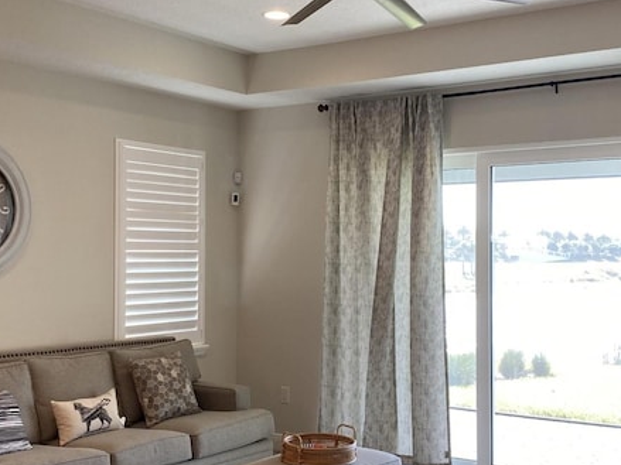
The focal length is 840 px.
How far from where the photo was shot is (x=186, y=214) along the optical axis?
629 centimetres

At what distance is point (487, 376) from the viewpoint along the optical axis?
5.54 metres

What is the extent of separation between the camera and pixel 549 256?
5.38 meters

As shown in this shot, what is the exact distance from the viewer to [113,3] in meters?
4.88

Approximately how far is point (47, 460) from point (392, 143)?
303 cm

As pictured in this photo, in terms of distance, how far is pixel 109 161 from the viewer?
572 centimetres

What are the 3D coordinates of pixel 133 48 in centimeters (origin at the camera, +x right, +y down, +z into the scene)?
(-109, -113, 525)

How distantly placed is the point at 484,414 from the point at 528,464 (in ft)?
1.37

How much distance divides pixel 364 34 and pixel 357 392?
2469mm

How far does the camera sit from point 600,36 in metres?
4.67

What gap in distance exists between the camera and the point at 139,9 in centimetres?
498

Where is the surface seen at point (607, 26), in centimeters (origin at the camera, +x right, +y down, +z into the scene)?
(165, -115, 465)

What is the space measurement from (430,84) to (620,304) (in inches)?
73.8

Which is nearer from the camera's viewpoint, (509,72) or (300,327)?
(509,72)

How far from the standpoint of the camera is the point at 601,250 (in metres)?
5.20

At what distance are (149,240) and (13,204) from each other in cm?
114

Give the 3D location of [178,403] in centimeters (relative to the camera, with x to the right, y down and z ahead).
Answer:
(-83, 108, 531)

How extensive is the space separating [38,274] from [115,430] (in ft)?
3.58

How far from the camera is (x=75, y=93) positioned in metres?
5.49

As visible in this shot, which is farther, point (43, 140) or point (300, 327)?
point (300, 327)
